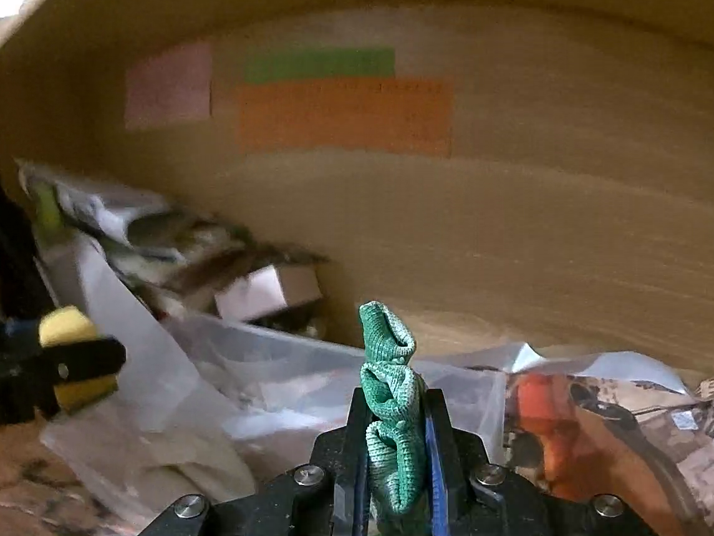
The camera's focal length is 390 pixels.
vertically in the picture, does the small white box seen at column 270, row 290 go down or up to reach the green knit glove?
down

In the picture, would the small white box seen at column 270, row 290 be moved right or left to get to the green knit glove?
right

Is the small white box seen at column 270, row 290 narrower than a width of 0.016 m? Answer yes or no.
No

Which way does the small white box seen at column 270, row 290 need to move relative to the camera to reach the green knit glove, farther or closer?
closer

